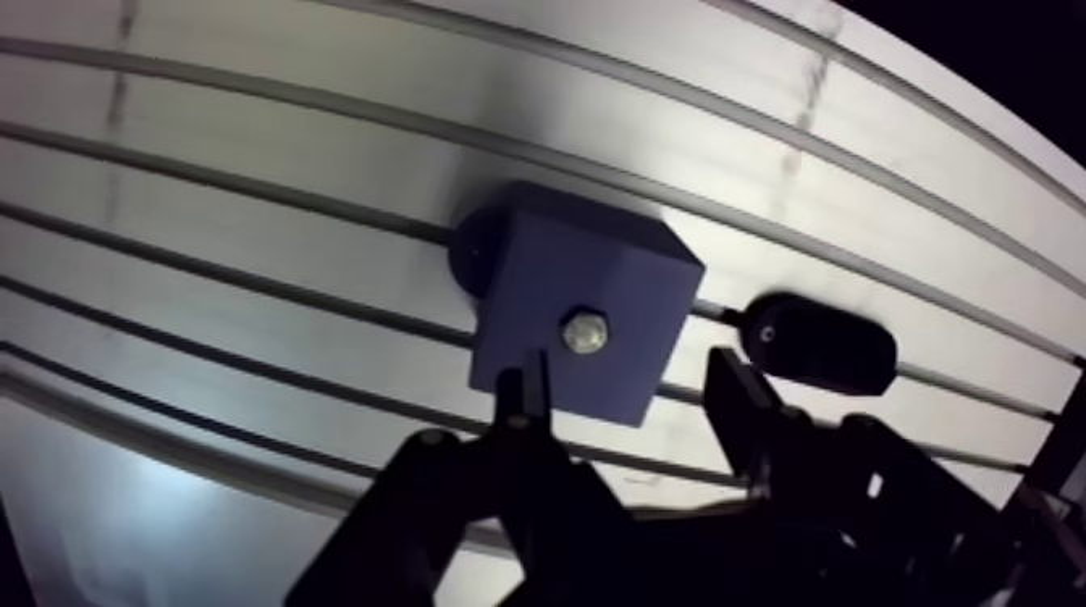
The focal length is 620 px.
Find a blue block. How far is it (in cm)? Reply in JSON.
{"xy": [558, 267], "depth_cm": 22.8}
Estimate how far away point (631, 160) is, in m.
0.28
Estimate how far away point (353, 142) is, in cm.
27.7
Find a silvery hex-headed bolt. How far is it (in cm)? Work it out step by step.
Position in the image: (585, 334)
Endpoints: (561, 333), (608, 333)
Size in pixels = 608 − 561 = 47 px
True size ≈ 1.8 cm
Depth = focal length × true size ÷ size in pixels = 620 × 1.8 ÷ 47 = 23.7 cm
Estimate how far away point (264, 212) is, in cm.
28.9
